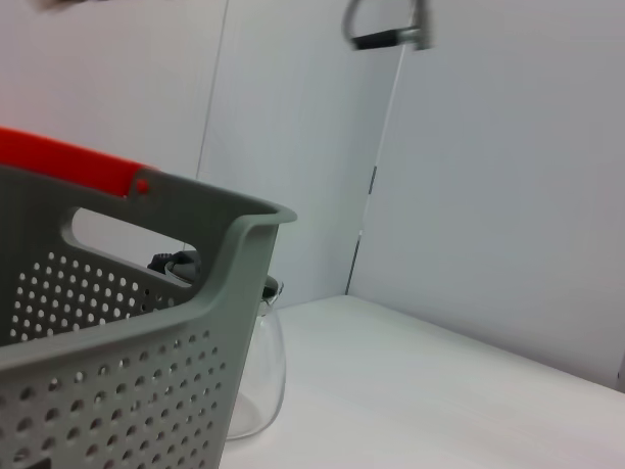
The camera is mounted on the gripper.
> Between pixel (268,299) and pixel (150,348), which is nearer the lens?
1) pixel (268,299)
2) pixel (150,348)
2
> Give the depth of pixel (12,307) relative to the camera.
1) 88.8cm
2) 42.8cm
2
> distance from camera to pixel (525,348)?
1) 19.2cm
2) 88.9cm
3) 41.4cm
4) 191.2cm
2
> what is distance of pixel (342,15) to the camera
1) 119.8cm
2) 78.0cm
2
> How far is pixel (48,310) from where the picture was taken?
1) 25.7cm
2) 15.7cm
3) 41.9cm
3
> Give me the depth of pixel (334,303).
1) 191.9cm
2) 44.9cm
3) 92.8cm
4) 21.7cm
3
